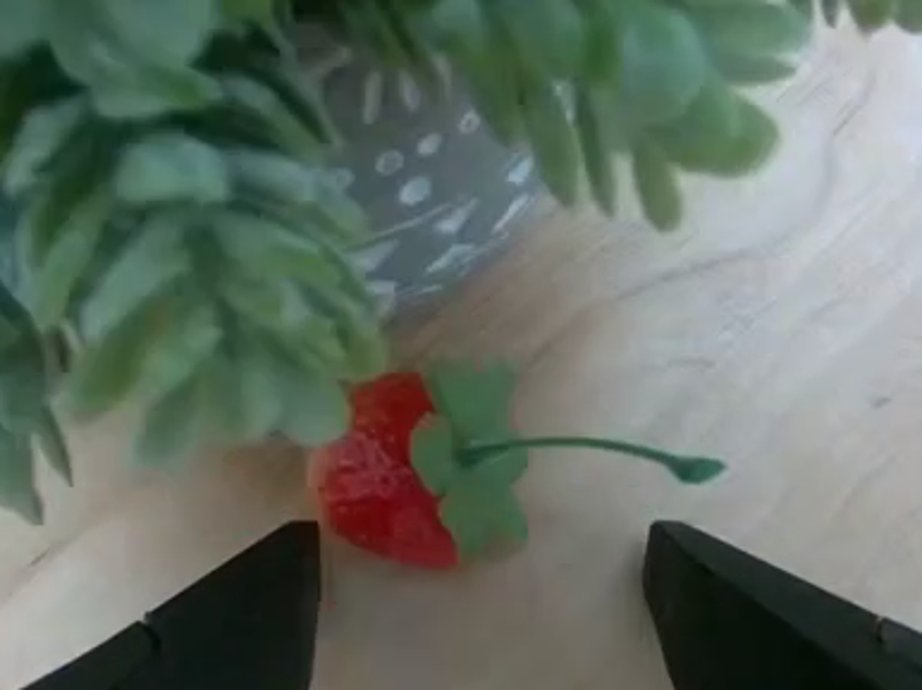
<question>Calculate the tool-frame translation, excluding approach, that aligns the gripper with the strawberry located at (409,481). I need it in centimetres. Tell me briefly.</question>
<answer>Approximately 1.2 cm left and 1.0 cm up.</answer>
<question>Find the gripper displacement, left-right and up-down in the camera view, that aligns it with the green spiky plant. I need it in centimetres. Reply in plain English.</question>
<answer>Needs 2.8 cm left and 5.5 cm up to point at the green spiky plant.</answer>
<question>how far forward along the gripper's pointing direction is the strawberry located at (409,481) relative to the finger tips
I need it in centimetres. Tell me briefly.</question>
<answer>Approximately 0.5 cm.</answer>
